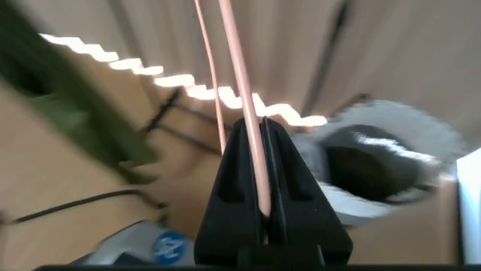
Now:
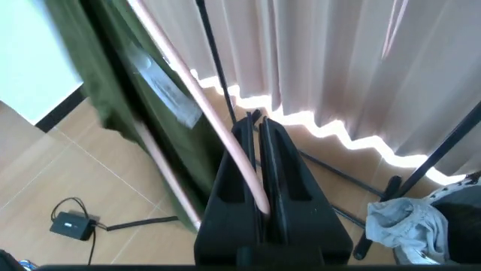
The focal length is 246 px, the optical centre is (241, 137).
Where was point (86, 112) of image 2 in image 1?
out of view
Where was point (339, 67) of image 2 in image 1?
[242, 38]
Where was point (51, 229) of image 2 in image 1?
out of view
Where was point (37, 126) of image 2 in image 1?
out of view
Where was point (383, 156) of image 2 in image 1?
[289, 119]
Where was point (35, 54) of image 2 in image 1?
out of view
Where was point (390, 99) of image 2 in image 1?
[287, 67]
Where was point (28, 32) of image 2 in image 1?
out of view
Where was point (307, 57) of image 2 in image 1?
[214, 30]
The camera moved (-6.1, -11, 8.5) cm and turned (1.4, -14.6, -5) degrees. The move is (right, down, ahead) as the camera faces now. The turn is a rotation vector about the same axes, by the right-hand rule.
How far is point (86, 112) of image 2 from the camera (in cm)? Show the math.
In image 1: out of view, so can't triangulate
Depth ≈ 161.4 cm
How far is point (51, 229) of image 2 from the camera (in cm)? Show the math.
In image 1: out of view, so can't triangulate
Depth ≈ 118.1 cm
